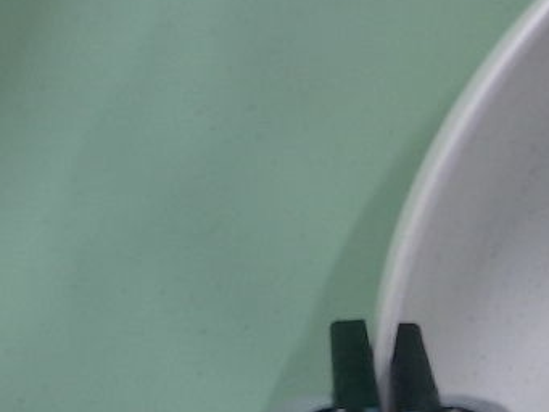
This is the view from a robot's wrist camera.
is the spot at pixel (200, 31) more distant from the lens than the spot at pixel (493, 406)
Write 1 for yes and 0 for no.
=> 1
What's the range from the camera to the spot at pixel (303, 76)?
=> 15.8 cm
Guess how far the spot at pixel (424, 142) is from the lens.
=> 17.1 cm
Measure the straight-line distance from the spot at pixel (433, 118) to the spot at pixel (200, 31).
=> 5.7 cm
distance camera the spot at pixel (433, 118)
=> 16.9 cm
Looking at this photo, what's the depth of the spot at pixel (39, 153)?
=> 14.8 cm
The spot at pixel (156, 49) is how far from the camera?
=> 14.9 cm
